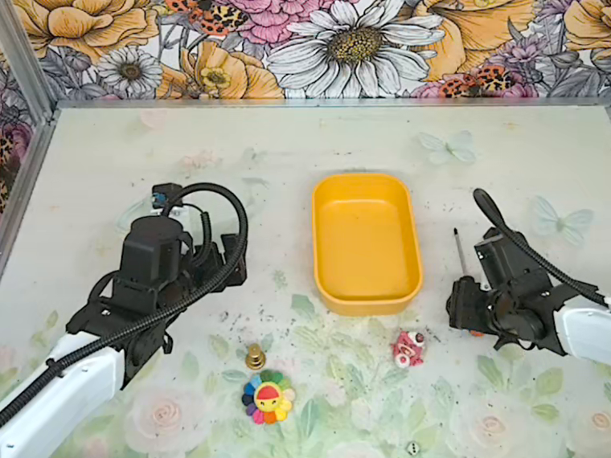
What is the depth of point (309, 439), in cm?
83.3
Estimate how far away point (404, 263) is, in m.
1.00
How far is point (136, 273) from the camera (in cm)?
64.8
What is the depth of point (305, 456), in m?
0.81
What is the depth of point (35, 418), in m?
0.49
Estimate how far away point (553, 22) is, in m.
1.14
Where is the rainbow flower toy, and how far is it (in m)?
(268, 395), 0.851 m
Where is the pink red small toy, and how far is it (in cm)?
(407, 348), 86.4 cm
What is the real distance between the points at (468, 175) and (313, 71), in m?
0.36
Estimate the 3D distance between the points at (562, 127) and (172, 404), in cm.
88.8
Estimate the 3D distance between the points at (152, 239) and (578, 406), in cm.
63.9
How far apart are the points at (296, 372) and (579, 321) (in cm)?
42.4
